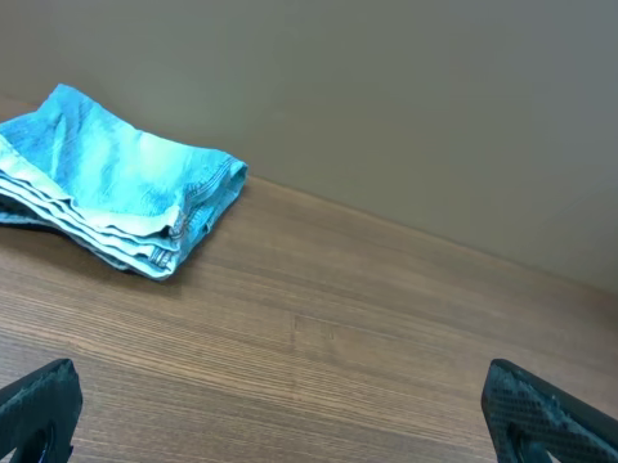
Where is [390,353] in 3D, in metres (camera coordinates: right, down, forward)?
(0.076, 0.114, 0.395)

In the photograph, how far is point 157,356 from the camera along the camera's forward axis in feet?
0.959

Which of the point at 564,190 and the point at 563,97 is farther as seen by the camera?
the point at 564,190

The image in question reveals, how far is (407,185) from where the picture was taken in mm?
624

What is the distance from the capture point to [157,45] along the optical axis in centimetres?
50.8

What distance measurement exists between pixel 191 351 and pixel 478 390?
269 mm

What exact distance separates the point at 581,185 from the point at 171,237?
0.590m

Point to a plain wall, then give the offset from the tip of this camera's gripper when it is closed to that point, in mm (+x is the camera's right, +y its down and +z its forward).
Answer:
(389,77), offset (108, -230, 442)

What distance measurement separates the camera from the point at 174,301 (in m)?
0.343

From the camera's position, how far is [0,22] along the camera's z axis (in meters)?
0.488

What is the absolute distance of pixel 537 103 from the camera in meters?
0.560

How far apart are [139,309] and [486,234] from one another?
54.6 cm

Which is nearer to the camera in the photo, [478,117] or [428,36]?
[428,36]

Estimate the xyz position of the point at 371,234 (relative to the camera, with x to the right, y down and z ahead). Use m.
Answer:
(0.087, 0.004, 0.594)

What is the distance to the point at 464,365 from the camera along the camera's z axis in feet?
1.385

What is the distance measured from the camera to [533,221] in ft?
2.173

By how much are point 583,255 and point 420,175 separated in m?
0.323

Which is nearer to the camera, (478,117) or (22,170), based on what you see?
(22,170)
